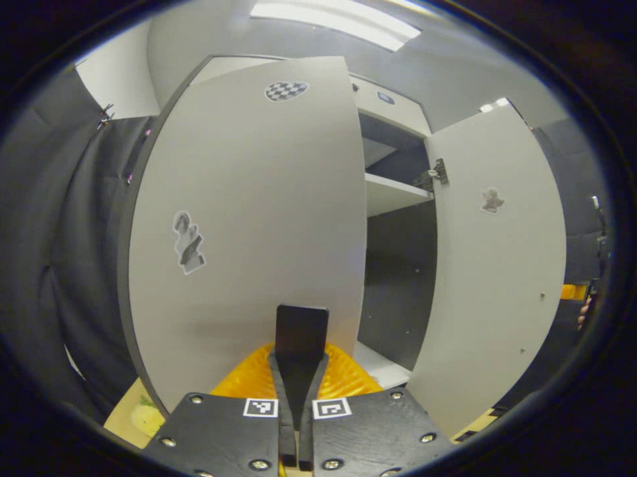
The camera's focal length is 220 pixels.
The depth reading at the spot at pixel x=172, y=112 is 141 mm.
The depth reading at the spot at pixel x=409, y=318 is 385 mm.
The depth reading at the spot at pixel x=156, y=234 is 136 mm.
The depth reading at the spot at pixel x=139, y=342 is 119 mm.
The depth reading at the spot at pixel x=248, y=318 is 159 mm.
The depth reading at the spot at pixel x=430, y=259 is 363 mm.
